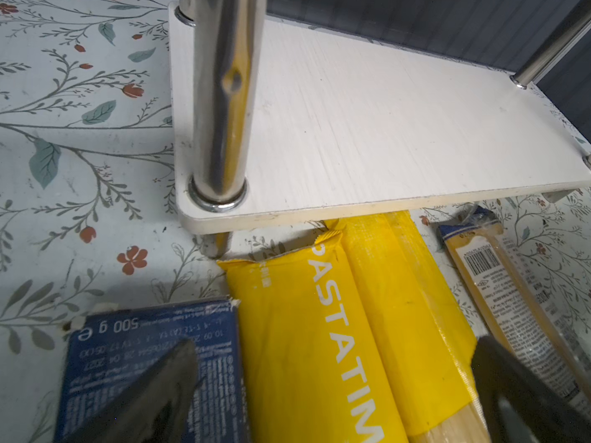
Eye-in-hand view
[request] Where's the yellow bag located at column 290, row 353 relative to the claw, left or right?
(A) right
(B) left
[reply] B
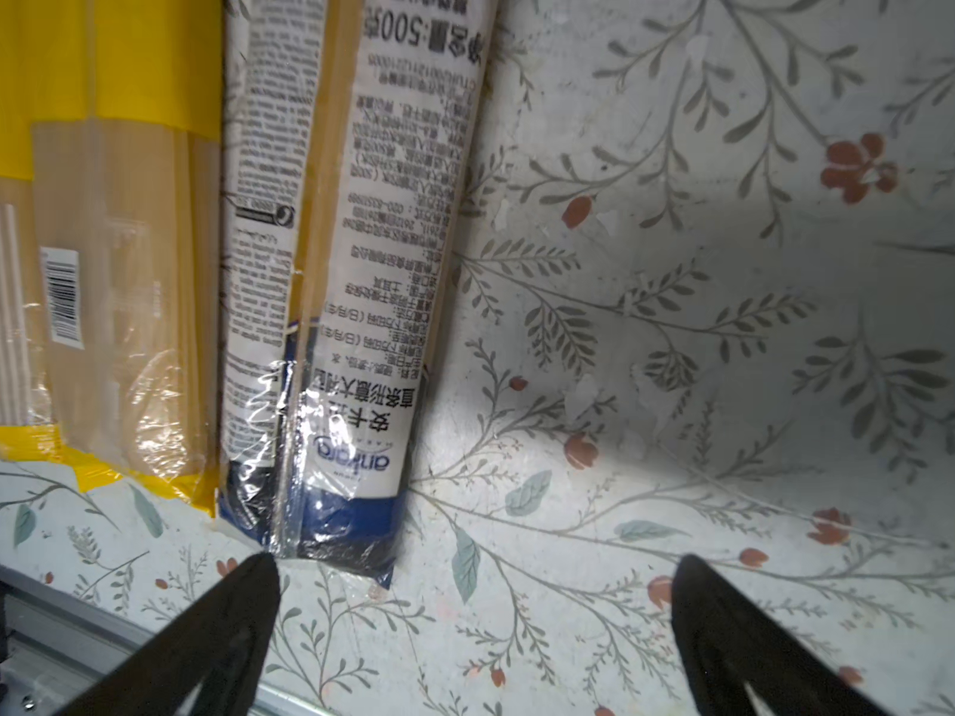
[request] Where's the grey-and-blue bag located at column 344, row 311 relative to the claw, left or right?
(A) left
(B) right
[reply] A
